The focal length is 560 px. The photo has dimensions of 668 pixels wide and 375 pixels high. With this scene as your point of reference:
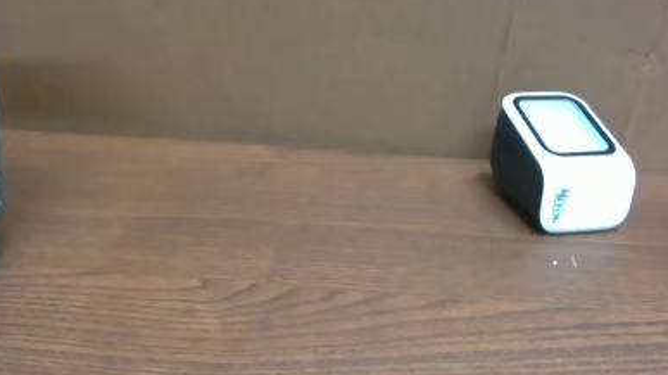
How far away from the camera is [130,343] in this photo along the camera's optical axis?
1.103ft

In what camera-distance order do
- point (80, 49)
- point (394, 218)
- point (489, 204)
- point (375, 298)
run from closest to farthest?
point (375, 298), point (394, 218), point (489, 204), point (80, 49)

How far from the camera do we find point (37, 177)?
0.526 meters

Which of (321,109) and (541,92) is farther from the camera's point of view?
(321,109)

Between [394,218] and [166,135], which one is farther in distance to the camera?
[166,135]

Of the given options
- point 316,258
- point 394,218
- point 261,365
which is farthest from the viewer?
point 394,218

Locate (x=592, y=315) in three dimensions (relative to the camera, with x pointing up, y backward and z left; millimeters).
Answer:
(-90, -399, -181)

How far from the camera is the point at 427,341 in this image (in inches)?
14.25

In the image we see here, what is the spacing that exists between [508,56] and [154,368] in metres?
0.456

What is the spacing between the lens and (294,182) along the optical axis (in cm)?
55.3

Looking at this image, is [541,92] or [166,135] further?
[166,135]

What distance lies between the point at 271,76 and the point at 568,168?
0.306 meters

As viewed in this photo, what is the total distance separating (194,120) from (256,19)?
0.131 meters

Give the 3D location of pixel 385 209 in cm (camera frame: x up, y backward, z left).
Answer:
(-2.1, -51.5, -4.6)

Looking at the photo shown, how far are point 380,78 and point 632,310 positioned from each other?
1.060ft

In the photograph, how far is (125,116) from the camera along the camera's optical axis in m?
0.622

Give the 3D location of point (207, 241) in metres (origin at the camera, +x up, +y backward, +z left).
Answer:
(-0.043, -0.448, 0.103)

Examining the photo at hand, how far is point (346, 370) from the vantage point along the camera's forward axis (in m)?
0.332

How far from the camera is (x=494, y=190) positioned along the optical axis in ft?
1.863

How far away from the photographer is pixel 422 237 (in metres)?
0.475

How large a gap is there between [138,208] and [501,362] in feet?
1.054

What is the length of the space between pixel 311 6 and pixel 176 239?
0.273m

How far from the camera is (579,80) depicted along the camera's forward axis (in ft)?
1.960
